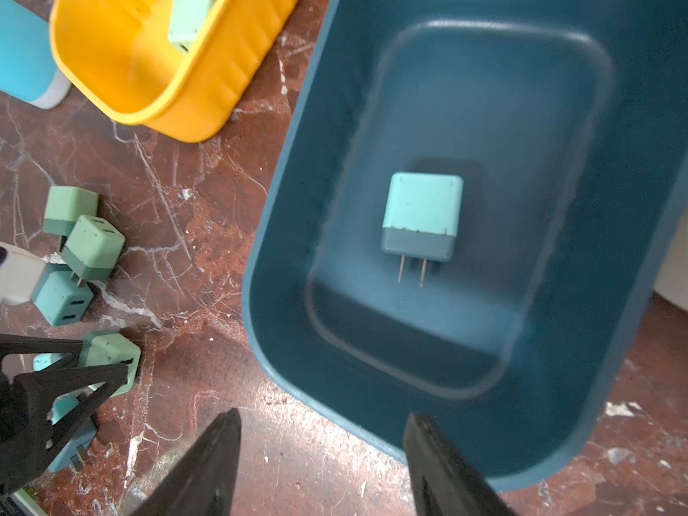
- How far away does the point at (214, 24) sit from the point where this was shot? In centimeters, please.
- about 17.8 centimeters
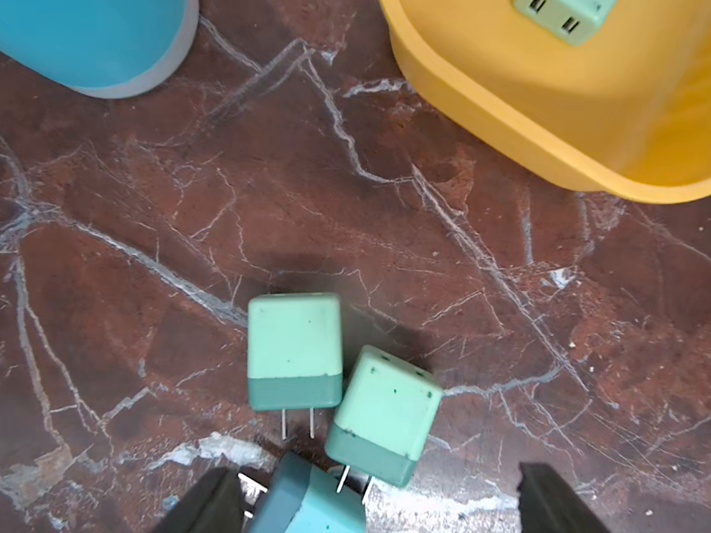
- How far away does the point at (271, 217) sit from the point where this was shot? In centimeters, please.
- about 21.2 centimeters
